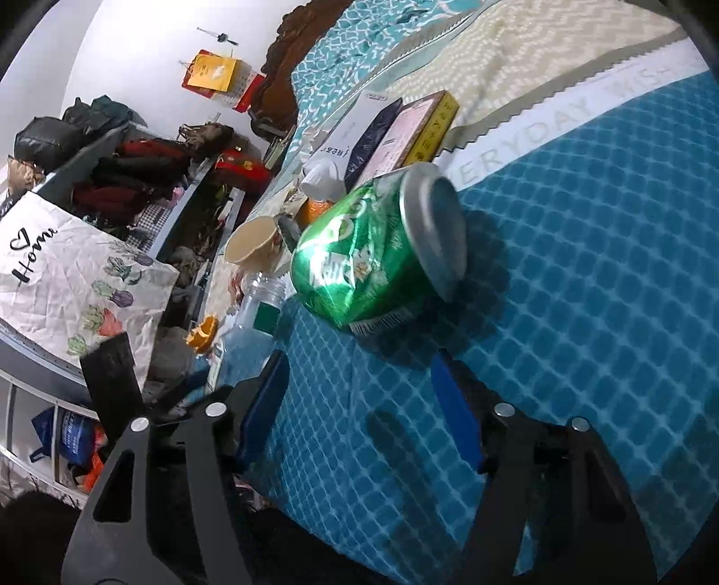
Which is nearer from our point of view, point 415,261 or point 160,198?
point 415,261

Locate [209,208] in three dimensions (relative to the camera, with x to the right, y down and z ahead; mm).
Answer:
(-1080, -592, 1736)

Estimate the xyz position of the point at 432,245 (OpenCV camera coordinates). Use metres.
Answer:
(0.027, -0.017, 0.101)

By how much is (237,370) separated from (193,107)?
8.014ft

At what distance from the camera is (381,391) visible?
5.59 inches

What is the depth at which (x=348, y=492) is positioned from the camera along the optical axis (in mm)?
128

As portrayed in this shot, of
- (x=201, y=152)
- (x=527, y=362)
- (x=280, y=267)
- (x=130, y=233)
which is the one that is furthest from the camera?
(x=201, y=152)

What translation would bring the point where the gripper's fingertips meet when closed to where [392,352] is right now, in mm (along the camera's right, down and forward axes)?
(17, -3, 18)

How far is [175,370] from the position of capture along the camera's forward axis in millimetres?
869

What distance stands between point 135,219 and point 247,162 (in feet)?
3.398

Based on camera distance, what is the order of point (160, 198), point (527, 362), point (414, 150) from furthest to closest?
point (160, 198)
point (414, 150)
point (527, 362)

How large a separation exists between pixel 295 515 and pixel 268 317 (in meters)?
0.193

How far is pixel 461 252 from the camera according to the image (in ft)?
0.376

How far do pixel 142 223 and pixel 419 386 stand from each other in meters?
1.707

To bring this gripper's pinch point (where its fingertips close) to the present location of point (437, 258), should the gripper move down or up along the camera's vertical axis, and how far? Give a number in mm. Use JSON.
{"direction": "up", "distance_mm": 49}

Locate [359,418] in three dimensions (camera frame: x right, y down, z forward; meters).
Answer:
(0.000, 0.073, 0.146)

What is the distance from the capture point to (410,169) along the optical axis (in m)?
0.110

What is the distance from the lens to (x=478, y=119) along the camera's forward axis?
16.1cm

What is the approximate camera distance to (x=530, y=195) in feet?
0.364

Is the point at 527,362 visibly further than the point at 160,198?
No

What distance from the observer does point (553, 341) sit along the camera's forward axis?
0.084m

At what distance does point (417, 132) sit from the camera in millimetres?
174

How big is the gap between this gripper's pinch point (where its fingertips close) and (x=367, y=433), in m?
0.043

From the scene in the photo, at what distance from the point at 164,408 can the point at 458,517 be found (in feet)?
0.897

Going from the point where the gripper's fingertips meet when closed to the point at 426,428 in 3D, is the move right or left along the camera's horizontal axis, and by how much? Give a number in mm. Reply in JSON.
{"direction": "right", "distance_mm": 29}

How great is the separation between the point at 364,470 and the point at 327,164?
222 millimetres

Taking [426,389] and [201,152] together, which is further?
[201,152]
